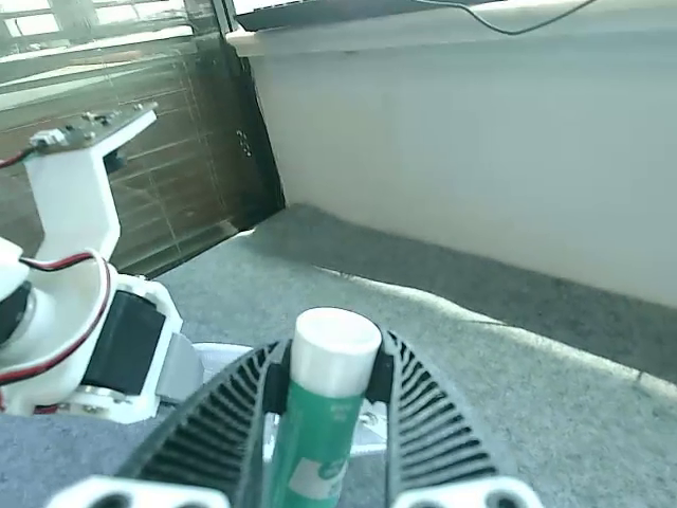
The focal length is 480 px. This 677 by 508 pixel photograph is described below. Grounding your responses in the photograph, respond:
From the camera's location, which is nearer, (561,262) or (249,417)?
(249,417)

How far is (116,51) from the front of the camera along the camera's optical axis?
609mm

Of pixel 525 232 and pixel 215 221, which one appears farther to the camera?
pixel 215 221

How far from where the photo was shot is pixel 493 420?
1.201 feet

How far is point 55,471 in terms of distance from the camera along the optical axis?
1.324 feet

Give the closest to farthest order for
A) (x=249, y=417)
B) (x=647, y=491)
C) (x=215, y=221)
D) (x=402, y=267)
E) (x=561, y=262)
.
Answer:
(x=249, y=417), (x=647, y=491), (x=561, y=262), (x=402, y=267), (x=215, y=221)

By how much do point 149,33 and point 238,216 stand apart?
28.6 centimetres

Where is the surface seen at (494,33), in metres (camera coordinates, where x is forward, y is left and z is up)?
(0.388, -0.117, 0.180)

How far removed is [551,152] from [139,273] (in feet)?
1.860

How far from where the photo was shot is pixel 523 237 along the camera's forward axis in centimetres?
51.4

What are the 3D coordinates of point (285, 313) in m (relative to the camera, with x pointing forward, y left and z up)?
(0.537, 0.074, -0.067)

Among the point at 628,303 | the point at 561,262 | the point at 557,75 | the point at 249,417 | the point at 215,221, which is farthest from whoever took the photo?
the point at 215,221

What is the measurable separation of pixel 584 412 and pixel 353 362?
1.031 ft

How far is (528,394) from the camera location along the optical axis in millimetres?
381

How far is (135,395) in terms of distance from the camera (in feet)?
0.619

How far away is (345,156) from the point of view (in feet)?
2.131

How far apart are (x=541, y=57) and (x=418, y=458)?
1.357 feet

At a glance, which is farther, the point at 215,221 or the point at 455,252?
the point at 215,221

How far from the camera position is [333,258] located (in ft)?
2.038

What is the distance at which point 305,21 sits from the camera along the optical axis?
52.6 cm

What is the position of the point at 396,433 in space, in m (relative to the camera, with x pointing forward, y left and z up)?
(0.091, -0.009, -0.034)

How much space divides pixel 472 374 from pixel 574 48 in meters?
0.282

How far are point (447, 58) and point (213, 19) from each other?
0.370 m
